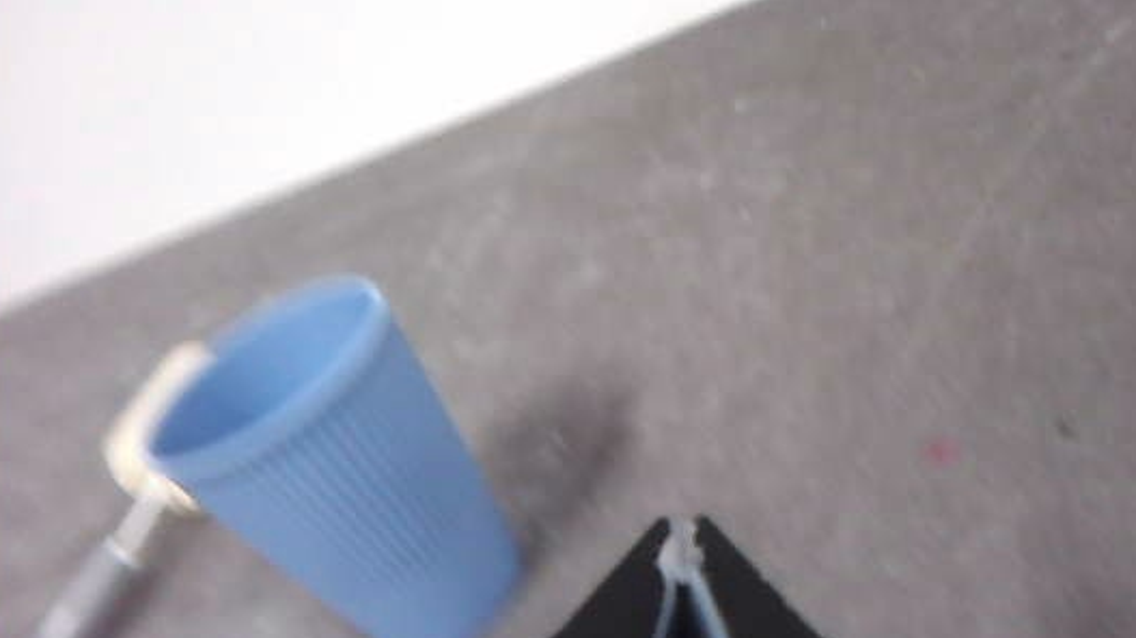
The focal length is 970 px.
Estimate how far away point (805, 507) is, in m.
0.311
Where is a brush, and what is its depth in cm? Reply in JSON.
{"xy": [74, 615], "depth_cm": 41.9}
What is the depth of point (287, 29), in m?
0.785
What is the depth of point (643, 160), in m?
0.587
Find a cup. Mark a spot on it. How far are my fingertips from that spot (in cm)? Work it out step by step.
Where the fingertips would meet: at (682, 542), depth ≈ 13.4 cm
Cup: at (345, 466), depth ≈ 27.6 cm
Ahead = object depth - fingertip depth = 27.6 - 13.4 = 14.2 cm
Right of the fingertips ≈ -9.5 cm
Down from the fingertips ≈ 0.6 cm
Straight-line distance = sqrt(ahead^2 + right^2 + down^2) = sqrt(14.2^2 + (-9.5)^2 + 0.6^2) = 17.1 cm
